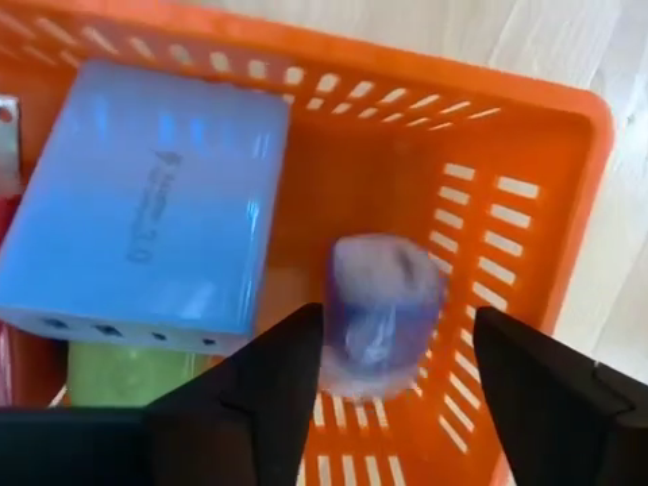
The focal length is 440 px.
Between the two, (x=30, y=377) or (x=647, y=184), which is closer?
(x=30, y=377)

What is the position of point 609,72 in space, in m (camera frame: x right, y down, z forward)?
(0.094, -0.056, 0.136)

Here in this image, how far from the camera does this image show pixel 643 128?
0.470 ft

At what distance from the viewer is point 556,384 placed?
0.066 m

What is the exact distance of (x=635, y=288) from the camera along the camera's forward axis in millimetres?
161

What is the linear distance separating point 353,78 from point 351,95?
0.037 ft

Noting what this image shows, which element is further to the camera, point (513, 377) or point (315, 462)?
point (315, 462)

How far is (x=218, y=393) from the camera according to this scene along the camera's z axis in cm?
6.4

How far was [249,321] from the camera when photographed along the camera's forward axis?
85 millimetres

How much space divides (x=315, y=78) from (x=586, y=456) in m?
0.078

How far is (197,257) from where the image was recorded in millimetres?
83

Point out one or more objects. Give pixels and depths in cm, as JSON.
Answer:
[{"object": "light-blue charger", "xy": [143, 215], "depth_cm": 8.2}, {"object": "orange tray", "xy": [555, 122], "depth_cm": 8.3}]

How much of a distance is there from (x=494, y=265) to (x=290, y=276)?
0.064 meters

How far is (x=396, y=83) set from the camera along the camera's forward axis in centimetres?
8.0

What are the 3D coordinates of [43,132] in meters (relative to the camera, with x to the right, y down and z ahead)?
(-0.074, -0.029, 0.121)

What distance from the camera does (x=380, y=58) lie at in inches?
2.97

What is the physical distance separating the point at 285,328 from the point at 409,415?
2.66 inches

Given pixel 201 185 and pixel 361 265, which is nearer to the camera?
pixel 201 185
